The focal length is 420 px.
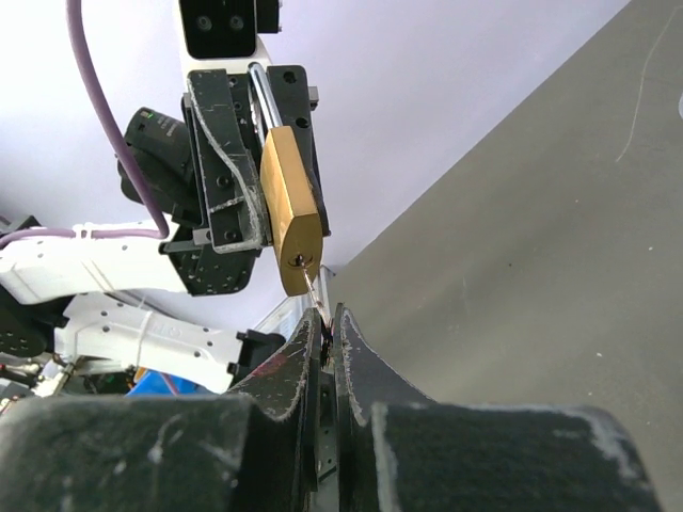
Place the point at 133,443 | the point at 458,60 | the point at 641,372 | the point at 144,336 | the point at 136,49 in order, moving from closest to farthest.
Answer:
the point at 133,443 → the point at 641,372 → the point at 144,336 → the point at 136,49 → the point at 458,60

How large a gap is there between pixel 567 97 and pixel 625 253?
286 millimetres

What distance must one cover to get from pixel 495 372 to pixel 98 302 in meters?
0.428

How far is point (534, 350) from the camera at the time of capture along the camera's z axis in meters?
0.394

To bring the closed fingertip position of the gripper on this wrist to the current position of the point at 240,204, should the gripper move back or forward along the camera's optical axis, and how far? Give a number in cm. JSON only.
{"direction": "forward", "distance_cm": 8.2}

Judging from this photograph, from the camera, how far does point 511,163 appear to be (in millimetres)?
574

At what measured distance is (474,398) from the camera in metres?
0.413

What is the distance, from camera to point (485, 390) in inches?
16.14

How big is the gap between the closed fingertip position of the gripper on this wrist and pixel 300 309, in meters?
0.645

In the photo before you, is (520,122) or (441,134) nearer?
(520,122)

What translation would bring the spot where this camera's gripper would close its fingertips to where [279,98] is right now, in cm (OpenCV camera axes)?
(-3.1, -10.9, 8.0)

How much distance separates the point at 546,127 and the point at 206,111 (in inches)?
19.60

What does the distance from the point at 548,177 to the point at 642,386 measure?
27.7cm

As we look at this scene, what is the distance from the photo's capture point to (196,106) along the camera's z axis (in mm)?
219

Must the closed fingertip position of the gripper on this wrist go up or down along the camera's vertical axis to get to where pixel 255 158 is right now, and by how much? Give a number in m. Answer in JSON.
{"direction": "up", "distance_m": 0.072}

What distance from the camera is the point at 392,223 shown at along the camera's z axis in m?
0.730

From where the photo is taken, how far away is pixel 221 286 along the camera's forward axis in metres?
0.371

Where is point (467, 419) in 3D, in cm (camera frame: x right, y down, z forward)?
(1.0, 1.3, 3.3)

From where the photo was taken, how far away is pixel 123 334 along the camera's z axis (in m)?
0.451

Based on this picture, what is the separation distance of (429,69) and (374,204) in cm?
23.7

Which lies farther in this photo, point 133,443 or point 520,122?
point 520,122

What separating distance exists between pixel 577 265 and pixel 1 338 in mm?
579

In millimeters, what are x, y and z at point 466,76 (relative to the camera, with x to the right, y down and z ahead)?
(196, -286, 649)

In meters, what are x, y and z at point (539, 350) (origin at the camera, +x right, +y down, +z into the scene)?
(0.186, 0.085, 0.391)

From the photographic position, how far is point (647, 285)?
350 mm

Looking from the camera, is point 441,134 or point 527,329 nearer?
point 527,329

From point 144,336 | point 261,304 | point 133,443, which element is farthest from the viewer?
point 261,304
